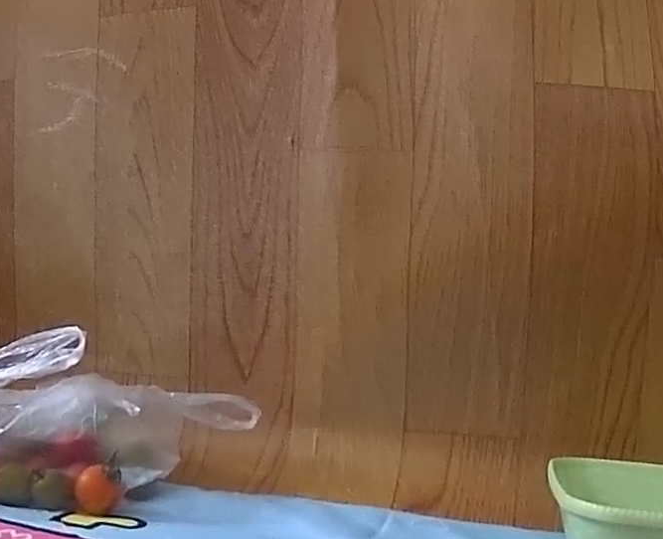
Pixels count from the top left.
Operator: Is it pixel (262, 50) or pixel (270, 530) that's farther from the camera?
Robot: Pixel (262, 50)
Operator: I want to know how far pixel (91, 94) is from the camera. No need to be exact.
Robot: Approximately 24in
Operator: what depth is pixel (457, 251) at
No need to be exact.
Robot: Approximately 21in
